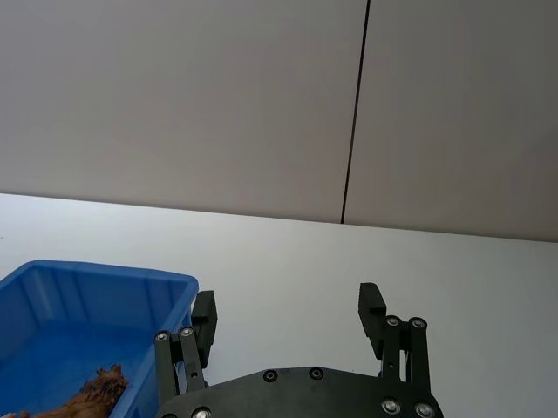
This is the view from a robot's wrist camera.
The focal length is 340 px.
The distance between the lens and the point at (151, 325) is 0.348 meters.
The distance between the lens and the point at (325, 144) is 0.518 meters.
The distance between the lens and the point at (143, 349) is 0.330 meters.
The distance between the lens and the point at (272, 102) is 0.502 meters.
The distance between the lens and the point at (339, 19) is 0.442 meters.
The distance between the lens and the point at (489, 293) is 0.423 meters.
